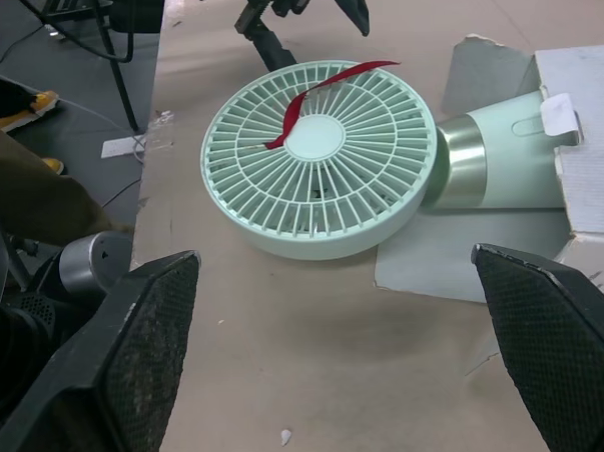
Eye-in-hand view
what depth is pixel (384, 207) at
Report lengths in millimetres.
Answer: The depth is 196 millimetres.
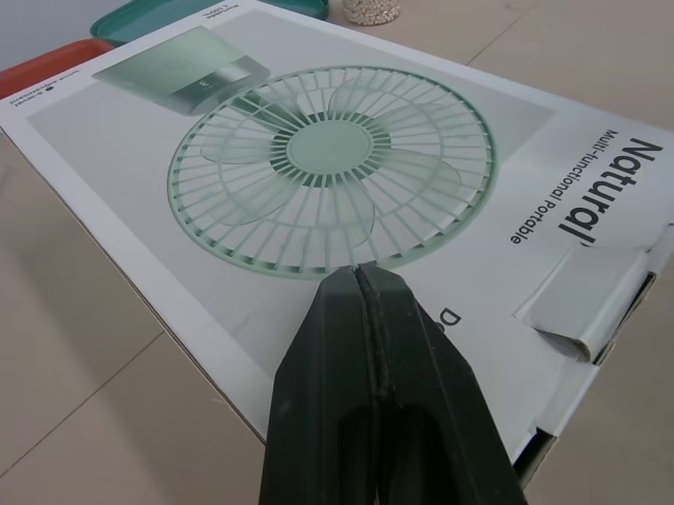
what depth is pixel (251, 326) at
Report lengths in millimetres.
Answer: The depth is 101 millimetres.
